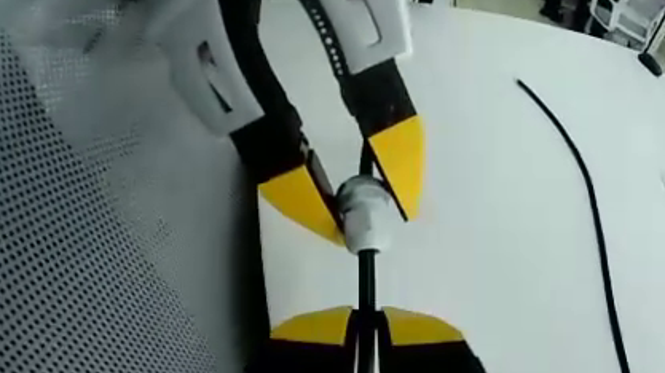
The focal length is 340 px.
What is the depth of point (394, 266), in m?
0.244
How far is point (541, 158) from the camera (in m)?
0.355
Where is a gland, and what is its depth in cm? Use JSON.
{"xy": [359, 206], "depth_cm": 12.7}
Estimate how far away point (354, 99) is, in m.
0.113
